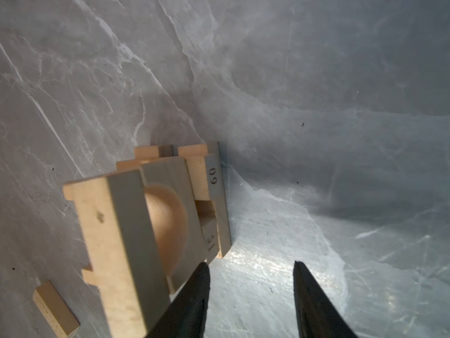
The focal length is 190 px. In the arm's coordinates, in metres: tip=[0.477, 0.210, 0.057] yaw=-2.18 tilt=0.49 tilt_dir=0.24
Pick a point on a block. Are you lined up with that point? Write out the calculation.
Block: pixel (50, 303)
Where the gripper would land: (270, 233)
Error right in the picture ~ -0.296 m
Error up in the picture ~ -0.142 m
Picture right, in the arm's axes = (cos(yaw), sin(yaw)) = (cos(-2.18), sin(-2.18)) = (-0.572, -0.820)
Picture up, in the arm's axes = (-sin(yaw), cos(yaw)) = (0.820, -0.572)
Move = error right * picture right + error up * picture up = -0.296 * (-0.572, -0.820) + (-0.142) * (0.820, -0.572) = (0.053, 0.324) m
New position = tip + move = (0.477, 0.210) + (0.053, 0.324) = (0.530, 0.534) m
Distance to move = sqrt(0.053**2 + 0.324**2) = 0.328 m
Lined up (within 0.02 m)? 0.328 >= 0.02, so no
